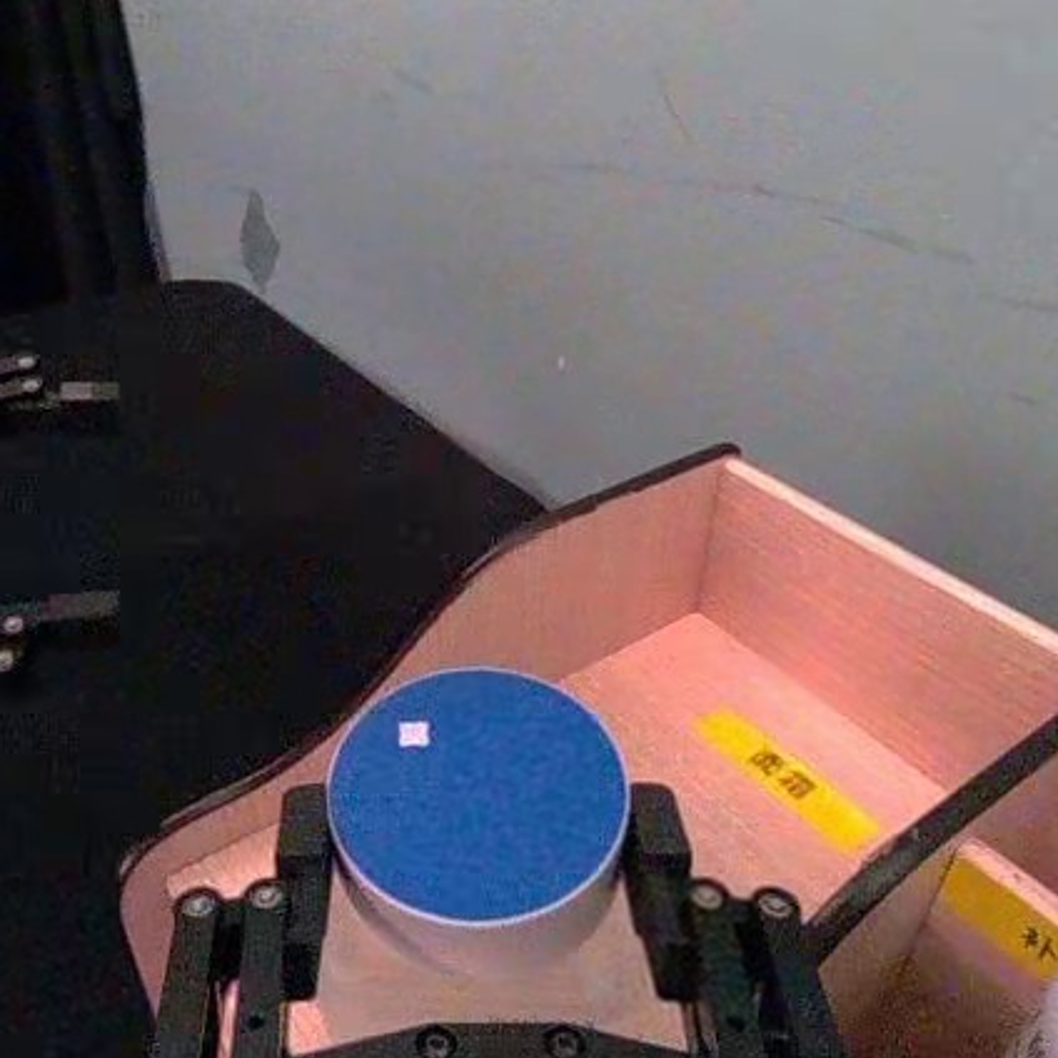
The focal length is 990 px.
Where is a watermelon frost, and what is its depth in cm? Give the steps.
Position in the image: (477, 802)
Endpoints: (452, 670), (512, 971)
Size in the image = sqrt((512 - 452)^2 + (971 - 670)^2) = 307 px
Actual size: about 4.6 cm
Depth = focal length * actual size / size in the image = 990 * 4.6 / 307 = 14.8 cm
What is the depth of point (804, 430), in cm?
35.7
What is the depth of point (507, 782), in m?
0.149
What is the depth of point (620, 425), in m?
0.444
